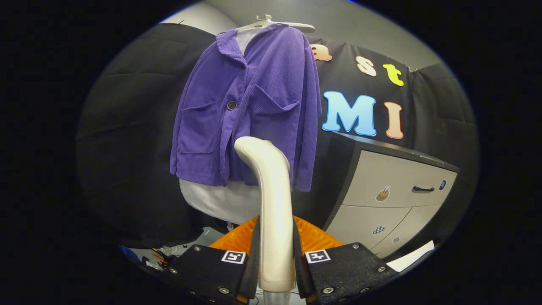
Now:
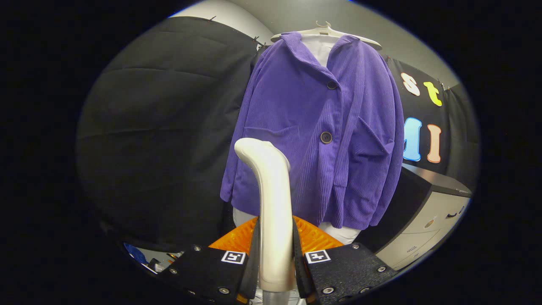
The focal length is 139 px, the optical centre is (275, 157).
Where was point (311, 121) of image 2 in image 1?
[224, 96]
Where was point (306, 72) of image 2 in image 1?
[227, 61]
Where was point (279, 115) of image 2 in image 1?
[204, 96]
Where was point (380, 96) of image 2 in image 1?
[286, 66]
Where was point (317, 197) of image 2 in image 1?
[222, 152]
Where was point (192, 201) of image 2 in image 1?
[160, 191]
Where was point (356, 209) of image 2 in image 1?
hidden
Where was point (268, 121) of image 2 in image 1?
[197, 102]
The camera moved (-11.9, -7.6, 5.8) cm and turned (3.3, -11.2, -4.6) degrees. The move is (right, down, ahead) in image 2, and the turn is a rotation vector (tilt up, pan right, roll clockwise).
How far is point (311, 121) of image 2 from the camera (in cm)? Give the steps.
Match in image 1: (224, 96)
Lens distortion: too large to triangulate
Depth by eye ~ 25.4 cm
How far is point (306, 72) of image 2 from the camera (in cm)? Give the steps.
Match in image 1: (227, 61)
Lens distortion: too large to triangulate
Depth by eye ~ 23.6 cm
